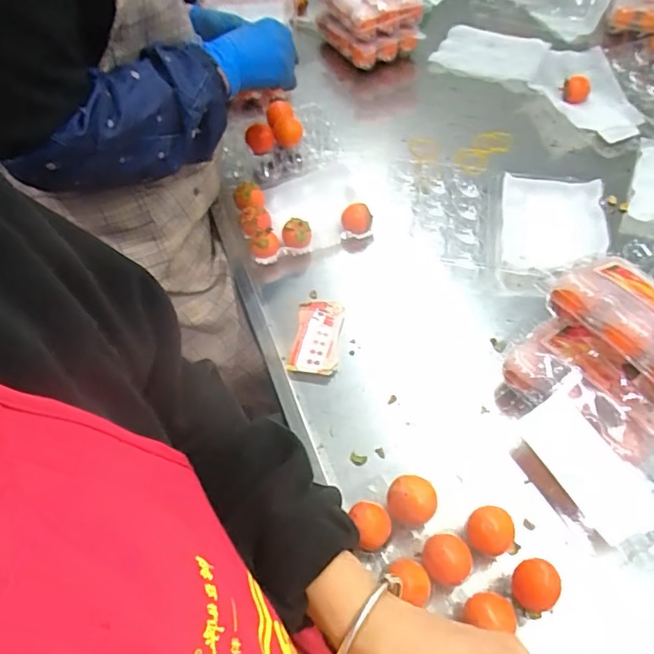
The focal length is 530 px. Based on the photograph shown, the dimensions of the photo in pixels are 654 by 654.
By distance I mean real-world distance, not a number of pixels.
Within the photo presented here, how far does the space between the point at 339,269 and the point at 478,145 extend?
0.327 meters

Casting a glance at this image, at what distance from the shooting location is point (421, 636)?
11.52 inches

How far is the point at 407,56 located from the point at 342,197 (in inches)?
15.27

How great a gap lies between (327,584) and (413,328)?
0.417 m

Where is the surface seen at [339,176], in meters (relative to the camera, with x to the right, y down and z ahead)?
(0.019, -0.227, 0.797)

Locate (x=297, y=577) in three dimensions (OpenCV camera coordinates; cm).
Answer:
(-1.7, 14.4, 30.9)

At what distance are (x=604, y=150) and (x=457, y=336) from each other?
425mm

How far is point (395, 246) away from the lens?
0.759 m

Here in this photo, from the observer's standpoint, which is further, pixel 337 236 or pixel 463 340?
pixel 337 236

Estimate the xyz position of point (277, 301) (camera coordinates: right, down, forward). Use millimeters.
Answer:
(-67, -34, 725)

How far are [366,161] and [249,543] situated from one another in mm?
683

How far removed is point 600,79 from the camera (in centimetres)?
91.9

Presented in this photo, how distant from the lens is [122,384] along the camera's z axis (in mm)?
277

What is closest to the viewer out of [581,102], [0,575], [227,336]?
[0,575]

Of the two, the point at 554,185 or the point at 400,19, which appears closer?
the point at 554,185

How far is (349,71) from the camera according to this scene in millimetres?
966

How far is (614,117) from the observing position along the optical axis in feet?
2.819

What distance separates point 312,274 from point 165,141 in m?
0.270

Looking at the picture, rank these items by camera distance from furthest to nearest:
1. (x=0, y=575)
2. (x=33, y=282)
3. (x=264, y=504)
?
(x=264, y=504)
(x=33, y=282)
(x=0, y=575)

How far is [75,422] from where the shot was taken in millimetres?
217

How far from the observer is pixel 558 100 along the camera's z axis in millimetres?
904

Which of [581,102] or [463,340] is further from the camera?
[581,102]

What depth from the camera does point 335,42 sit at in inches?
38.29
